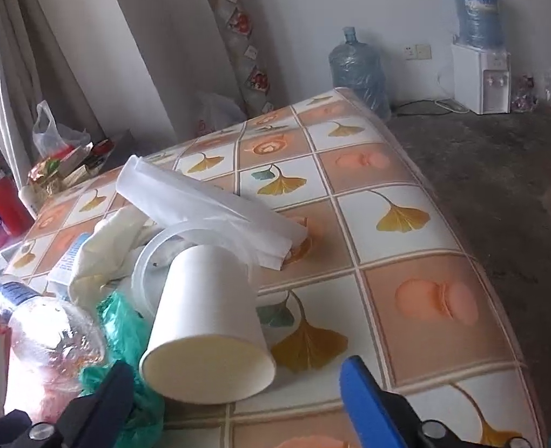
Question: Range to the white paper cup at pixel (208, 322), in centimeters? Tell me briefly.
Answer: Close to 16 cm.

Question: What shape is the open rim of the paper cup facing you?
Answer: Round

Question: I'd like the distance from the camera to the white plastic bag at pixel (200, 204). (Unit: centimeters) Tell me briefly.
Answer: About 23 cm.

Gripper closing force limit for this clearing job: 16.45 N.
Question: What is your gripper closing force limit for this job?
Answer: 16.45 N

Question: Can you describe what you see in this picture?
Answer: I see a table with a tile-patterned cover holding a white paper cup lying on its side, a crumpled teal plastic bag, white tissue-like material and other clutter, with large water bottles in the background.

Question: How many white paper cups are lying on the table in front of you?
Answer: There is one white paper cup on the table.

